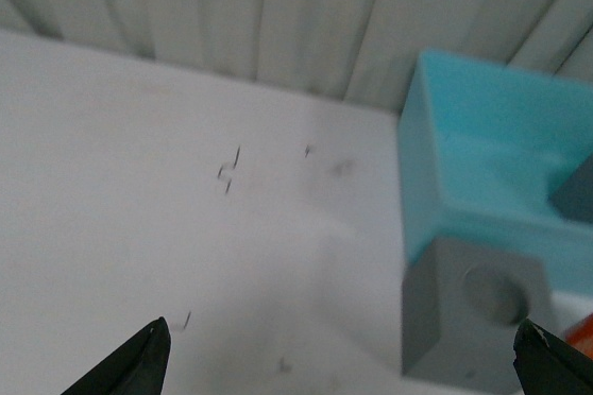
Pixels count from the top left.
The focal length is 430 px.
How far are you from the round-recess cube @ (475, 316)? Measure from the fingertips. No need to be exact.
About 23 centimetres

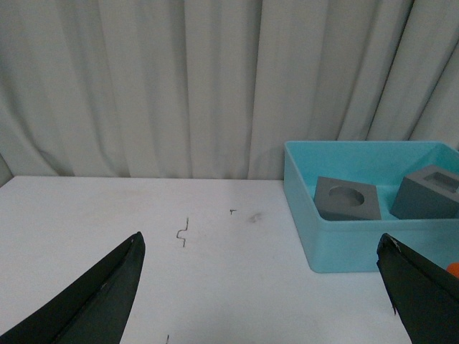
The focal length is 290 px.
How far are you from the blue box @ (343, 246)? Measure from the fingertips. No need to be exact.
About 32 centimetres

